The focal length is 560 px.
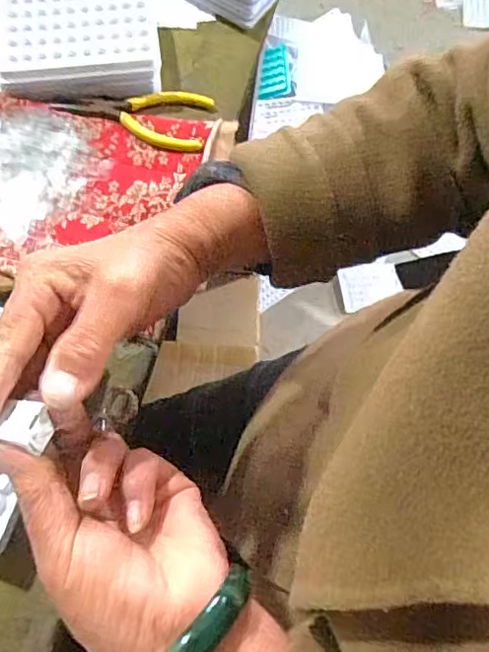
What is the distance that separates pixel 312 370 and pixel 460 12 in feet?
4.80

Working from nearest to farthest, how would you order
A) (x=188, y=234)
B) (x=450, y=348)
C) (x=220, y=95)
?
(x=450, y=348), (x=188, y=234), (x=220, y=95)

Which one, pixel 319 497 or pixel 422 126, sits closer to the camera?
pixel 319 497

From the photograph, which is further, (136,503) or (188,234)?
(188,234)

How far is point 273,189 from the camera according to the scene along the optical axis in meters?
0.29

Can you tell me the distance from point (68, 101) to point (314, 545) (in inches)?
14.55

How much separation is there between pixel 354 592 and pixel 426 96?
0.24 metres

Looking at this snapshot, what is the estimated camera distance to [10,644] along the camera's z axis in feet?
1.03

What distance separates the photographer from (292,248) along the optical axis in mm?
306

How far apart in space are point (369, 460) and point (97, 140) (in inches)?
12.60

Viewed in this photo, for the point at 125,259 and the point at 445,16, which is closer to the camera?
the point at 125,259

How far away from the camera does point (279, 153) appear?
0.29 metres

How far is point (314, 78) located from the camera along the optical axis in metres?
1.04

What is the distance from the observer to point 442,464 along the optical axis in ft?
0.65

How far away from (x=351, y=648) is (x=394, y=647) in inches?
0.60

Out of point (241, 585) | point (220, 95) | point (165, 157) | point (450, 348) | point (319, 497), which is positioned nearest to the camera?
point (450, 348)

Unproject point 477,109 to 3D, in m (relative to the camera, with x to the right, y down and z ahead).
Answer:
(0.122, -0.113, 0.288)

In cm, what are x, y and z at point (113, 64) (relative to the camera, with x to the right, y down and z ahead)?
(-10.0, -20.1, 40.7)

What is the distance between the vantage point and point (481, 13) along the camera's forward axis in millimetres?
1467

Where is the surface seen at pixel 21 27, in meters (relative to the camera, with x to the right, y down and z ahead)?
(-0.177, -0.237, 0.413)

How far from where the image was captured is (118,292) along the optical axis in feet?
0.80

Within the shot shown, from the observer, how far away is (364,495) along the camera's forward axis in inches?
8.01

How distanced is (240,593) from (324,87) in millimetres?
992
